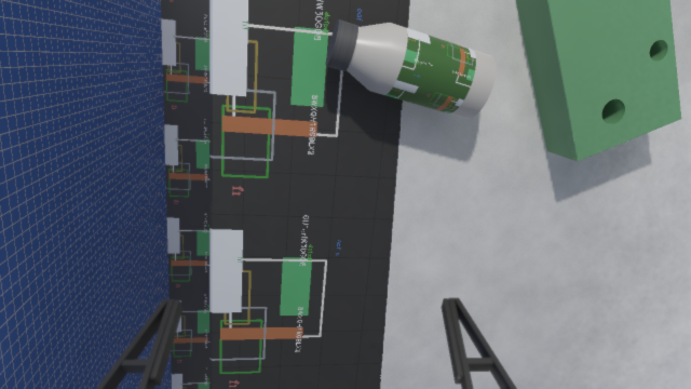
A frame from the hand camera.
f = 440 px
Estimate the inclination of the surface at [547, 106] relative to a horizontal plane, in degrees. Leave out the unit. 90
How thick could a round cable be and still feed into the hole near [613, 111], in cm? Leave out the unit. 1.8
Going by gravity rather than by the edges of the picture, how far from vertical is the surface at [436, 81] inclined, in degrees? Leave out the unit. 77
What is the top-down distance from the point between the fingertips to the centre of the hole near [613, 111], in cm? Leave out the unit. 23.4
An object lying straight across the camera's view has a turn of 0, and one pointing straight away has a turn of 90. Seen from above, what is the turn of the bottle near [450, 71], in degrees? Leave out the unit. 16
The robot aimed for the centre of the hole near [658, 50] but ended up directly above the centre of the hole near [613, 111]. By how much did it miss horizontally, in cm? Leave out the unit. 5.0
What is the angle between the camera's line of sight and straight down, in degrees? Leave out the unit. 19
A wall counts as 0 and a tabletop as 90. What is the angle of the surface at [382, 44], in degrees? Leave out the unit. 59
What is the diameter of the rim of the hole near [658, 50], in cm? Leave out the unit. 1.4
